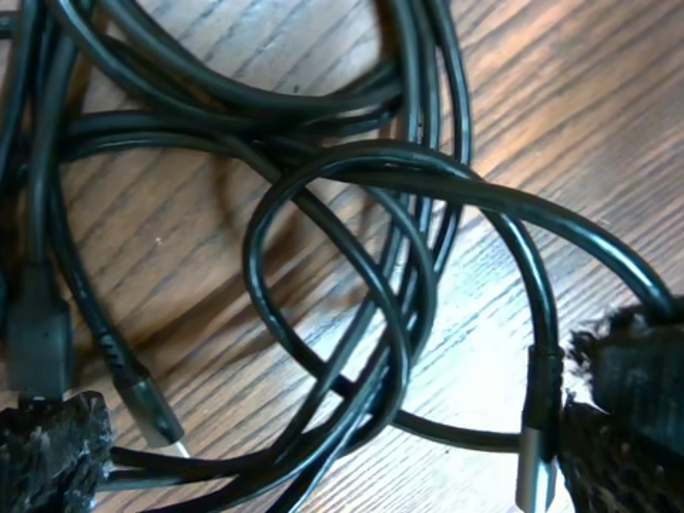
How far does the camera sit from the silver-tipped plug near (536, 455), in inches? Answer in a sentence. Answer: The silver-tipped plug near (536, 455) is at a depth of 4 in.
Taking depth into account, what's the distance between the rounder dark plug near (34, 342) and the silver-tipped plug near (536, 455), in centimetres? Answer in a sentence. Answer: The actual distance between the rounder dark plug near (34, 342) and the silver-tipped plug near (536, 455) is close to 12 cm.
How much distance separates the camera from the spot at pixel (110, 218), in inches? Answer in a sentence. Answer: Along the camera's viewing axis, the spot at pixel (110, 218) is 5 in out.
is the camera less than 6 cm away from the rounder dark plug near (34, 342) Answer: No
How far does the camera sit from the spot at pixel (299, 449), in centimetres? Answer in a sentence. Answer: The camera is separated from the spot at pixel (299, 449) by 13 cm.
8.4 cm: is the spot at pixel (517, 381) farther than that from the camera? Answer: Yes
